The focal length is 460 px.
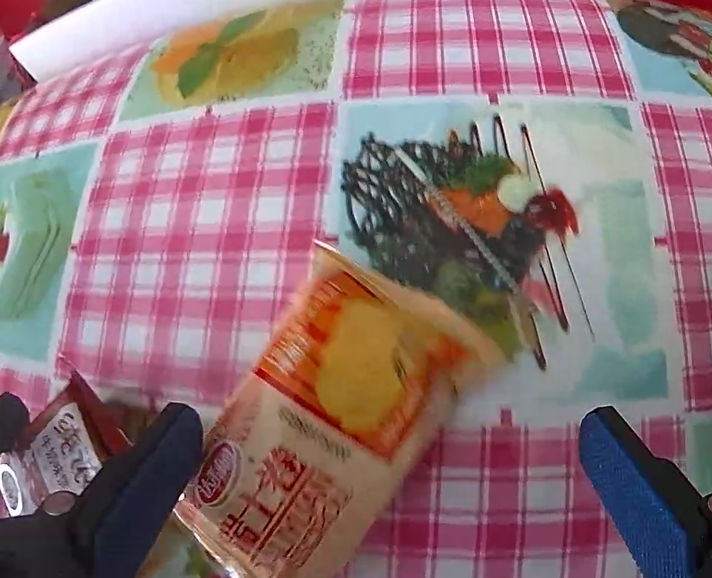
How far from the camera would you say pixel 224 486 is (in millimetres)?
109

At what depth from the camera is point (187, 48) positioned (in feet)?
0.695

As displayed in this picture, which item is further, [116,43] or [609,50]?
[116,43]

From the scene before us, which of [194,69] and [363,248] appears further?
[194,69]

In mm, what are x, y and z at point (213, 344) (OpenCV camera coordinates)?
(-51, 20, 157)

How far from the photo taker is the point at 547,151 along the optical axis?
15.3cm

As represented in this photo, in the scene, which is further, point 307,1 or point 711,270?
point 307,1

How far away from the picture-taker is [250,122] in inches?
7.25

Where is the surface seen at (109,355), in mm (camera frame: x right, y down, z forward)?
(-101, 28, 165)

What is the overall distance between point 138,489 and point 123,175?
0.165 m

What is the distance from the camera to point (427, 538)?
0.122 m

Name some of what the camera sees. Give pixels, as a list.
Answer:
- orange-and-cream crinkled foil chip packet [338,418]

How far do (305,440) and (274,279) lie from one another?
0.065m

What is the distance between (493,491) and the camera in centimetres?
12.3

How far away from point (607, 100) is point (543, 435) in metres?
0.132

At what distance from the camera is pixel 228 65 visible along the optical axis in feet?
0.652

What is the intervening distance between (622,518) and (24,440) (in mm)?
194

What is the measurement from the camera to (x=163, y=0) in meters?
0.227
